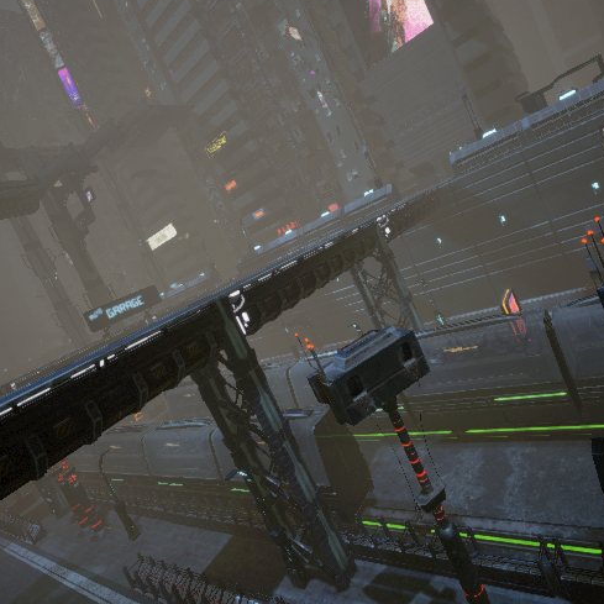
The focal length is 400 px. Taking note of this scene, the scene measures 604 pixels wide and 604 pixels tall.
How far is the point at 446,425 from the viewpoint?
22160 millimetres

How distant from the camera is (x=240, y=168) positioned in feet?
191

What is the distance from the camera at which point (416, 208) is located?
30.8 metres

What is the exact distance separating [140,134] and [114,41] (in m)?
27.2

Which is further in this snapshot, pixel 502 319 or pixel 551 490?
pixel 502 319

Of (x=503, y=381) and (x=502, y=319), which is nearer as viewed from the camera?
(x=502, y=319)

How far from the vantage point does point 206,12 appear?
52.0 m

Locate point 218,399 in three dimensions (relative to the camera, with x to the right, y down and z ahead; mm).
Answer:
(-3267, 3755, 16070)

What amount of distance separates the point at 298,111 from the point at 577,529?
171 feet

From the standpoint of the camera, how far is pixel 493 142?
3047 centimetres

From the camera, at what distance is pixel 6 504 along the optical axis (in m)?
40.7

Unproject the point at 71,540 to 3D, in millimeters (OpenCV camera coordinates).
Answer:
(-16556, 16971, 30717)

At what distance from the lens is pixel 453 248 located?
116 feet

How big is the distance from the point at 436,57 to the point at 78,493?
49780 mm

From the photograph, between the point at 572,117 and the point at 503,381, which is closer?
the point at 503,381

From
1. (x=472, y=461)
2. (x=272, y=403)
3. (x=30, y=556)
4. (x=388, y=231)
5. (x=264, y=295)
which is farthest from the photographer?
(x=30, y=556)

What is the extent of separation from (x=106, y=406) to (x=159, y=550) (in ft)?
58.6

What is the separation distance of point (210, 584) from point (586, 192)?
33826mm

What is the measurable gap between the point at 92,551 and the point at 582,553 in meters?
28.0

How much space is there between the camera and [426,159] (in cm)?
4382

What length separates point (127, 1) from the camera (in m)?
59.4

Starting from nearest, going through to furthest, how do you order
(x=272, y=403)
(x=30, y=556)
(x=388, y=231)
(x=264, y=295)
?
(x=272, y=403) → (x=264, y=295) → (x=388, y=231) → (x=30, y=556)

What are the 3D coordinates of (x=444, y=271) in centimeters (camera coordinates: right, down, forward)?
(1336, -301, 3647)
